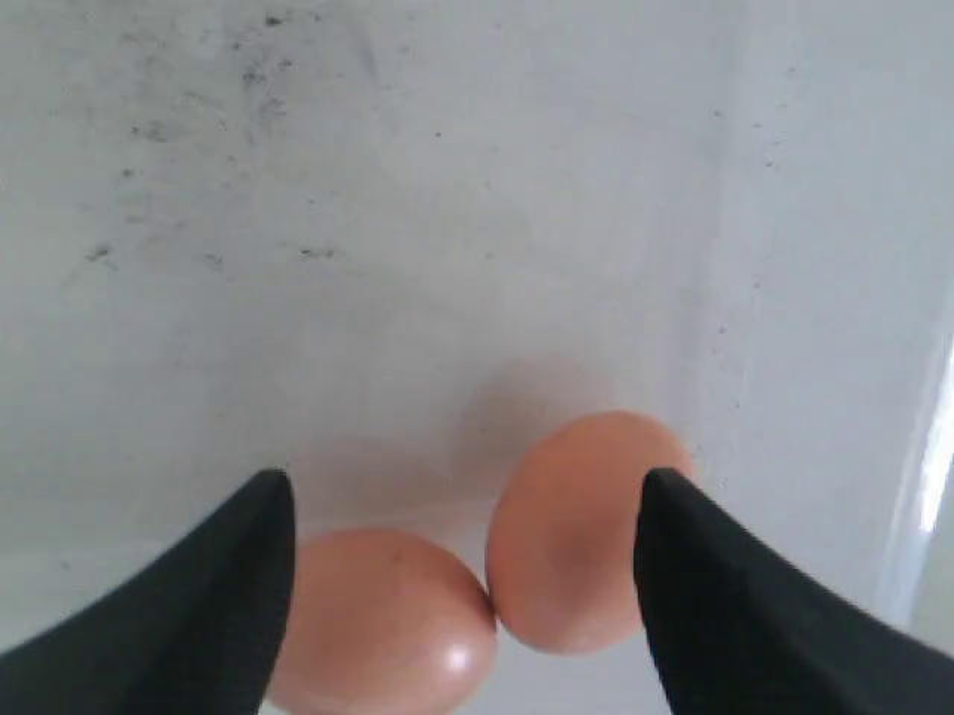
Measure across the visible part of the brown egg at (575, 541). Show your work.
Real size ≈ 4.9 cm
Edges: (540, 648), (619, 412)
Size in pixels = sqrt((619 - 540)^2 + (648 - 412)^2) = 249 px
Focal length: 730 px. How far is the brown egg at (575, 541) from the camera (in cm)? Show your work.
Distance = focal length * real size / size in pixels = 730 * 4.9 / 249 = 14.4 cm
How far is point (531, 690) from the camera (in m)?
0.213
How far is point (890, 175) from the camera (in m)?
0.181
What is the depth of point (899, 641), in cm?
7.3
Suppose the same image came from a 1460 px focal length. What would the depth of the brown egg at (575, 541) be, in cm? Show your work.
Distance = focal length * real size / size in pixels = 1460 * 4.9 / 249 = 28.7 cm
